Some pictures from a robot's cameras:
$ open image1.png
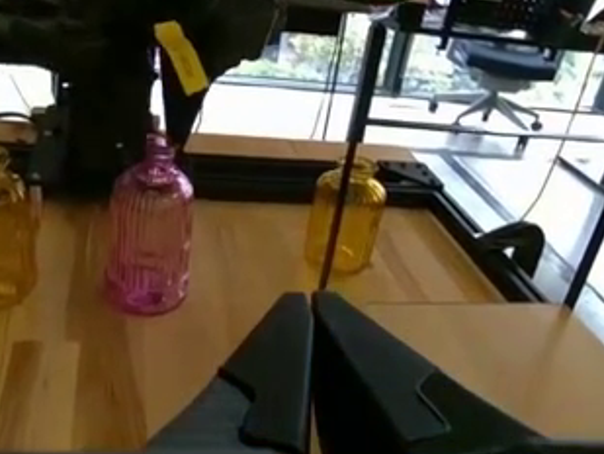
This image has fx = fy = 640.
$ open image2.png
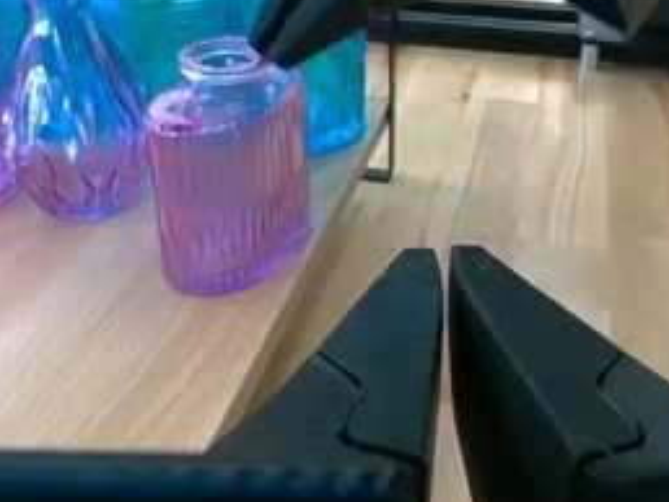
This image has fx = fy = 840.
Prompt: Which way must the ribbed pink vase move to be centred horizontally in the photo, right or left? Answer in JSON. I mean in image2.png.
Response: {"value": "right"}

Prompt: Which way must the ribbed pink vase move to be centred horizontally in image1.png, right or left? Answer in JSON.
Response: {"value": "right"}

